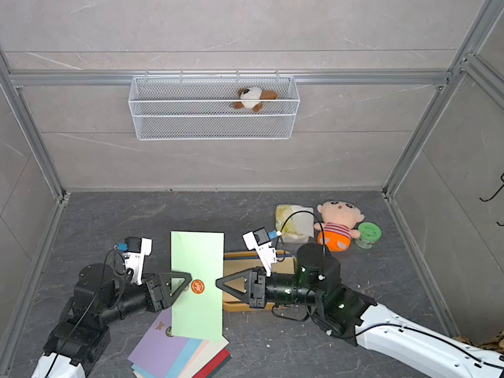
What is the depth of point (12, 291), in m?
1.03
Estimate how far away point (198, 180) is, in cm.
124.9
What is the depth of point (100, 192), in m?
1.22
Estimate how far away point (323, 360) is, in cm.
86.0
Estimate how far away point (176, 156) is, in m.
1.17
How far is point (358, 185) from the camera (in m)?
1.27
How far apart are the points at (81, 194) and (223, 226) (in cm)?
52.4
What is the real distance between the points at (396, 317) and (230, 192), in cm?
76.4
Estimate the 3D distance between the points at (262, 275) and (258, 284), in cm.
2.3
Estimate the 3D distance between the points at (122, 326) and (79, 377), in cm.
39.8
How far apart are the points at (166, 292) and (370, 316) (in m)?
0.35
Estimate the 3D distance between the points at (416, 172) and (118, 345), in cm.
108.9
